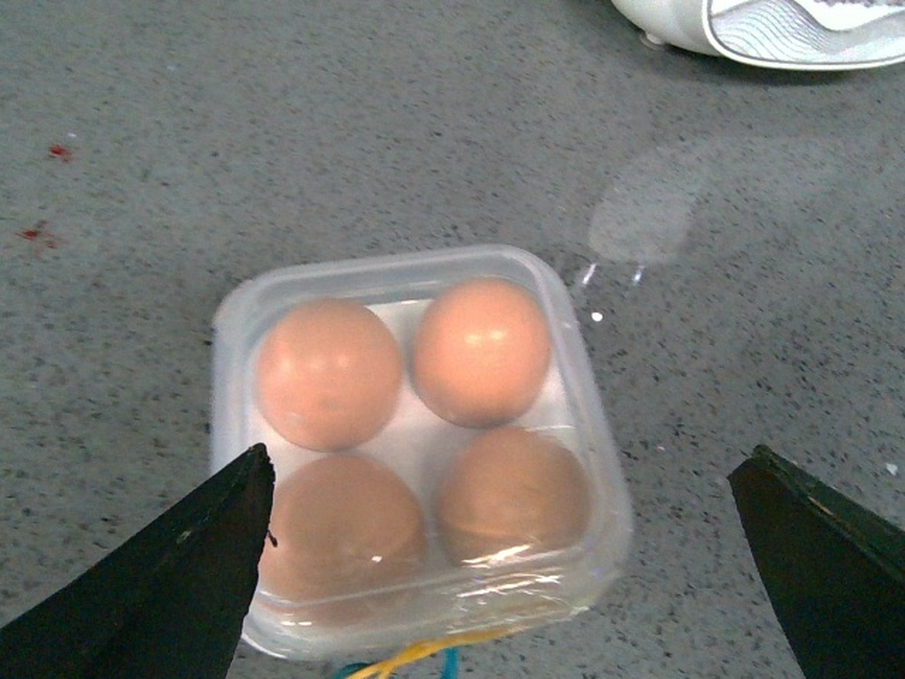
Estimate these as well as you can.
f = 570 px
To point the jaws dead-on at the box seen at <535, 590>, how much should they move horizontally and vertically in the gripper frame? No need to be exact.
right by 1 cm, down by 5 cm
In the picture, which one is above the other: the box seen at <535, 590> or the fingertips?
the fingertips
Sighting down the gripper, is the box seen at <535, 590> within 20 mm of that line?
no
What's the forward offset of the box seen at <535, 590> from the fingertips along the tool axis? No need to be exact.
roughly 1 cm
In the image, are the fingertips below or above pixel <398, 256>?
below
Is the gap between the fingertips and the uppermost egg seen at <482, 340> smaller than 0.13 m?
yes
